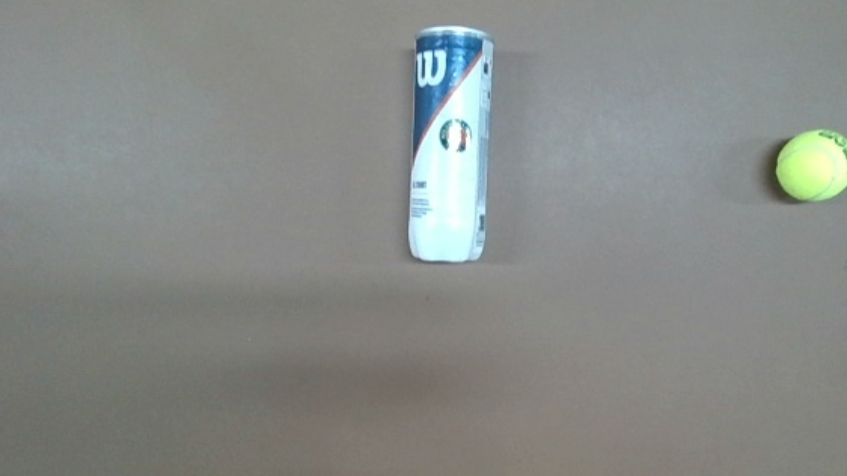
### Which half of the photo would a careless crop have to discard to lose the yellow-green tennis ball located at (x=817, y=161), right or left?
right

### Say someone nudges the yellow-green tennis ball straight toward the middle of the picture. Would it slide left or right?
left

